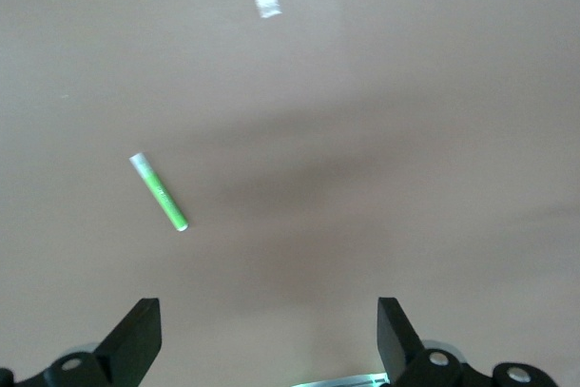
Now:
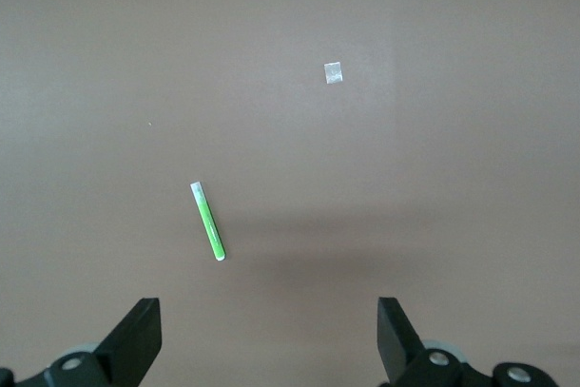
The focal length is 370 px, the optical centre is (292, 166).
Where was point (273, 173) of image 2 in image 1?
[220, 130]
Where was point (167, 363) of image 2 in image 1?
hidden
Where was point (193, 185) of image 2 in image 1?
[134, 158]
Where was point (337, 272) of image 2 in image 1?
[306, 220]
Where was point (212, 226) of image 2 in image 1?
[166, 197]
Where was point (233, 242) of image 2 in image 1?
[192, 209]
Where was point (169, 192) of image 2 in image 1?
[109, 169]
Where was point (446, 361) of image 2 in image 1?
on the gripper
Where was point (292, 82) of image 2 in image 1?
[221, 22]
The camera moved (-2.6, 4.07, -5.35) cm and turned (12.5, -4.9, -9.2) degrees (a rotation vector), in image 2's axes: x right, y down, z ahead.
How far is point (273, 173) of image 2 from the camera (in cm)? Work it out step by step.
Match in image 1: (220, 130)
Lens distortion: small
Without the rotation = (220, 130) rotated by (-12.5, 4.9, 9.2) degrees = (253, 202)
Shift in y = 202 - 173 = 29 px
Pixels from centre = 202 - 166 = 36 px
Depth = (focal length × move down - pixels from centre × move ahead) / shift = (370 × 4.07 - 36 × (-5.35)) / 29 = (1505.9 - (-192.6)) / 29 = 1698.5 / 29 = 58.6 cm
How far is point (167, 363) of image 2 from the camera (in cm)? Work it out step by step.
Match in image 1: hidden, so can't triangulate
Depth ≈ 63.3 cm
